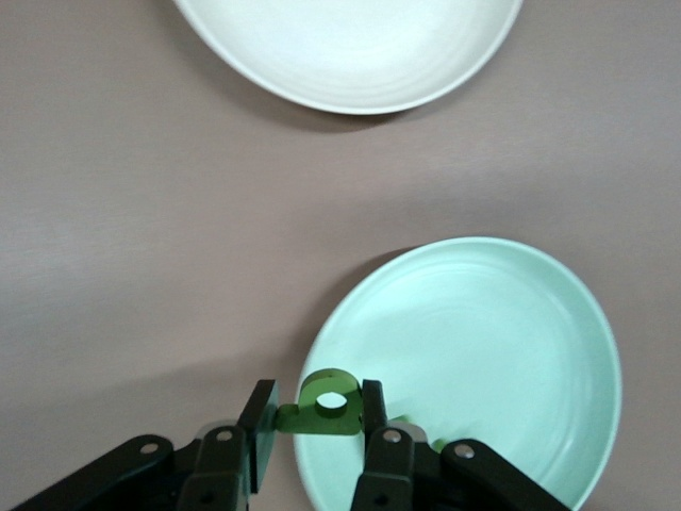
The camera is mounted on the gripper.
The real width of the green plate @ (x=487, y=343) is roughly 12.8 cm.
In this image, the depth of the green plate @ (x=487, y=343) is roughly 25.6 cm.
